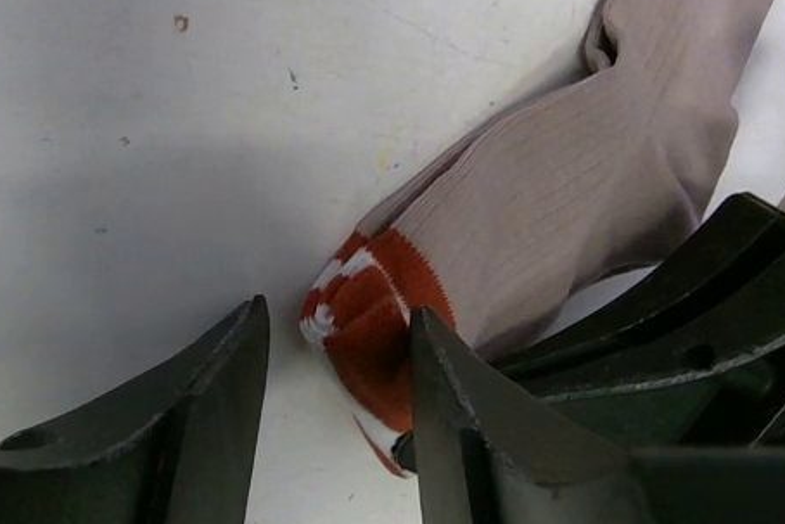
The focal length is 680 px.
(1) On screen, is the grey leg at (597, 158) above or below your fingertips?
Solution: The grey leg at (597, 158) appears above the fingertips in the photo.
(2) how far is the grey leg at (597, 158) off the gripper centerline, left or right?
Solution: About 7.4 centimetres to the right.
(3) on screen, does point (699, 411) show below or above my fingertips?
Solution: In the photo, point (699, 411) is below the fingertips.
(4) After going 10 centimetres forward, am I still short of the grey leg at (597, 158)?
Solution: no
